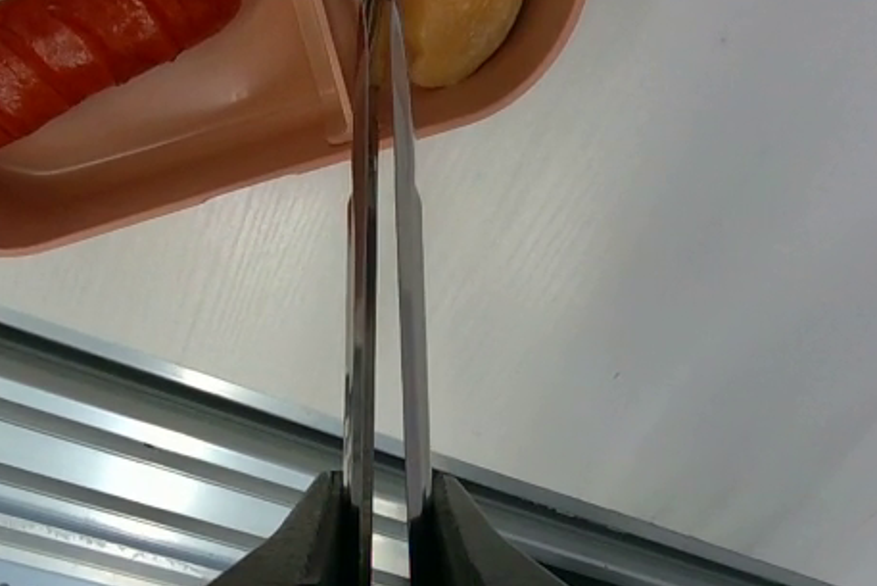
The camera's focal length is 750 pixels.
If this photo were printed as a transparency, would the red sausage appear on the left or right when viewed face-down? Return JSON.
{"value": "right"}
With pixel x growing to the right, is the red sausage's x-coordinate larger or smaller than the gripper's in the camera image? Return JSON.
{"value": "smaller"}
